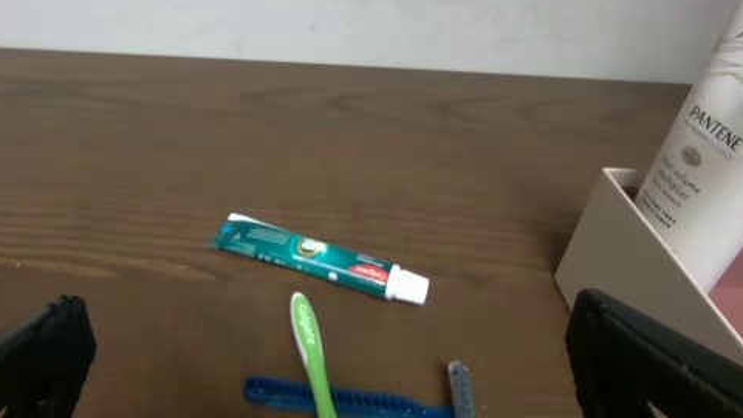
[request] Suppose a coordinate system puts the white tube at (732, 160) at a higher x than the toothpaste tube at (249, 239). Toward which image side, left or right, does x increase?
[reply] right
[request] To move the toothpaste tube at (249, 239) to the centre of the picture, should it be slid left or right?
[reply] right
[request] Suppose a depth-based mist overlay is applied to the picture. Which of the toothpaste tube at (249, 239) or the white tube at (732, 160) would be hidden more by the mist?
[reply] the toothpaste tube
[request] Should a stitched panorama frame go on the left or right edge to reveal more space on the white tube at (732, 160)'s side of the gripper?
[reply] right
